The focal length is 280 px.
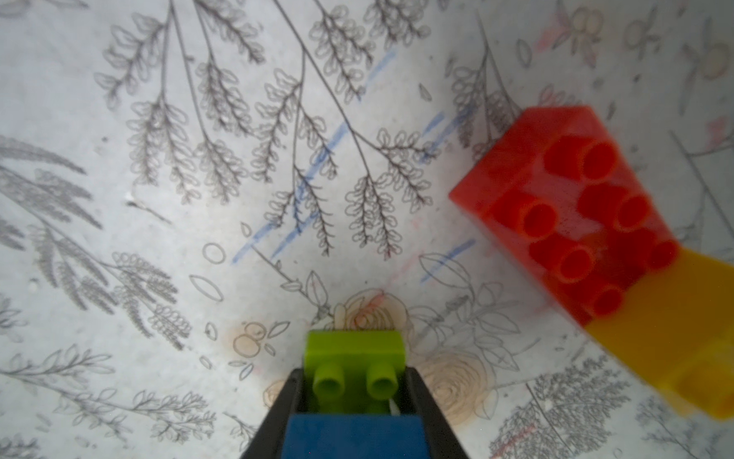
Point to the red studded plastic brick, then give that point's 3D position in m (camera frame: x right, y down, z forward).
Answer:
(564, 206), at (0.046, -0.005, 0.069)

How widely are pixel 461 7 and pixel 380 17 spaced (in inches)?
0.78

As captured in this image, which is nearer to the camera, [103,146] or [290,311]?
[103,146]

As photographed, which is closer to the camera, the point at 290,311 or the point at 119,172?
the point at 119,172

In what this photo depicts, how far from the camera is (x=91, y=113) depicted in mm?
64

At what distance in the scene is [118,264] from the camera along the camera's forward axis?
7.7cm

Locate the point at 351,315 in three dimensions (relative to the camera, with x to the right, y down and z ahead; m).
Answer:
(-0.005, 0.027, 0.094)

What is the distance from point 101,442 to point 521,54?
17.8cm

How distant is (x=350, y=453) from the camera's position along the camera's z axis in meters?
0.063

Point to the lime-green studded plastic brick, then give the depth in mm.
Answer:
[355, 353], 87 mm

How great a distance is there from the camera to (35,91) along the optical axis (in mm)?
61

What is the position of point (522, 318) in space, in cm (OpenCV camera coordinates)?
(5.6, 3.0, 10.4)

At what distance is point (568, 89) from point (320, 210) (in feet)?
0.246

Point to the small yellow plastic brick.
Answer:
[689,319]

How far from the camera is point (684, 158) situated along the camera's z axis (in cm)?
9.1

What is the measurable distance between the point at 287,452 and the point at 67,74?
9.5 cm

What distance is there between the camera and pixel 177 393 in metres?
0.095

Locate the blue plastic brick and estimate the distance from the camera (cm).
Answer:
(349,438), 6.5 cm

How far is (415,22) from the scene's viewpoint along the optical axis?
2.67 inches

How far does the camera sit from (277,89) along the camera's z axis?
0.068 metres
